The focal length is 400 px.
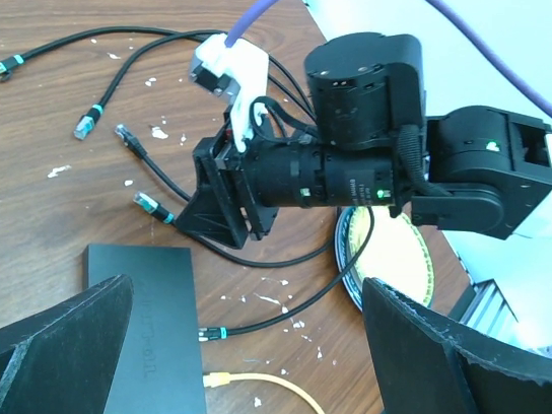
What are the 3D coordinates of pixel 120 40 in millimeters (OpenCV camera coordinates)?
(-192, -206, 487)

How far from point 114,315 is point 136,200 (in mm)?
300

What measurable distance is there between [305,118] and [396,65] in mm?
426

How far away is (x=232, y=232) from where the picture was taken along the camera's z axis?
340 mm

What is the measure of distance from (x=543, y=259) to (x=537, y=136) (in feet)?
1.871

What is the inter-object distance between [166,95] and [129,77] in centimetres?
4.8

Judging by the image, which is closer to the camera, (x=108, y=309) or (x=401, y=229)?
(x=108, y=309)

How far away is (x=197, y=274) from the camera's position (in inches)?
16.69

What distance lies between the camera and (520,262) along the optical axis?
0.753 meters

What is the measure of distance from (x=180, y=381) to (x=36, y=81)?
13.07 inches

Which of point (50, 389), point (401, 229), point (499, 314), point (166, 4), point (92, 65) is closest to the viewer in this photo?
point (50, 389)

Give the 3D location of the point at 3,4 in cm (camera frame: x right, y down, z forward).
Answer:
(-28.8, -21.4, 41.4)

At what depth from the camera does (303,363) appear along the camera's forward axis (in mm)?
460

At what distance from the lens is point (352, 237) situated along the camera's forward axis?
548mm

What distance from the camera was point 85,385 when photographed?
107 mm

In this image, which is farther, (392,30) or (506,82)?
(392,30)

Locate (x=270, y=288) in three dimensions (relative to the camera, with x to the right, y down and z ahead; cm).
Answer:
(-0.7, 9.8, 47.4)

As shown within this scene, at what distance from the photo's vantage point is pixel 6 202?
0.342m

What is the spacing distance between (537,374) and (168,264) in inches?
13.90

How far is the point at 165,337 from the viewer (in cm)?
35.3

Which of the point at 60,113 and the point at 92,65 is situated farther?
the point at 92,65

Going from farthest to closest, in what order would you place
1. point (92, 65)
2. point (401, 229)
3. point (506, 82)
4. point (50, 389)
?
point (506, 82), point (401, 229), point (92, 65), point (50, 389)

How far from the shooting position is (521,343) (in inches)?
30.40
